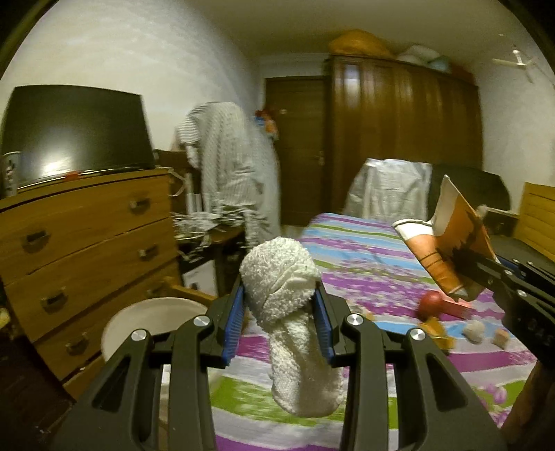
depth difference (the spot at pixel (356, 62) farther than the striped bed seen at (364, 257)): 0.93 m
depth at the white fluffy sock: 0.10 m
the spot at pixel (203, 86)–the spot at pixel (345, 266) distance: 1.73 m
